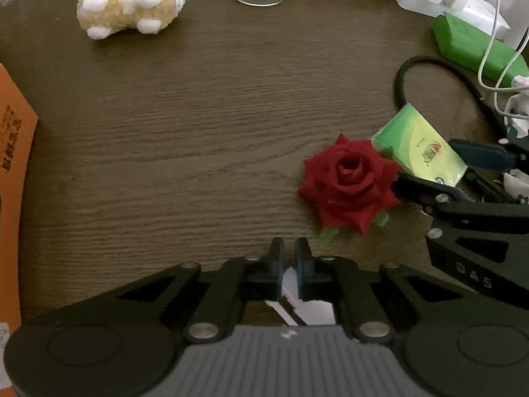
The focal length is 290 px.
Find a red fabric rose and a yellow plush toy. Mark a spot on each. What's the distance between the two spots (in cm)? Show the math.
Red fabric rose: pixel (347, 184), depth ≈ 17.4 cm
Yellow plush toy: pixel (130, 2), depth ≈ 19.0 cm
Difference across the image ≈ 22.8 cm
Depth difference = 19.0 - 17.4 = 1.6 cm
Total distance = √(difference across the image² + depth difference²) = √(22.8² + 1.6²) = 22.9 cm
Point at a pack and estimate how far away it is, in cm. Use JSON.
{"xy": [421, 148], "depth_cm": 19.1}
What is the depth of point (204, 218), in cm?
17.8
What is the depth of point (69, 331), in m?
0.047
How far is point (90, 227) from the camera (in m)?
0.160
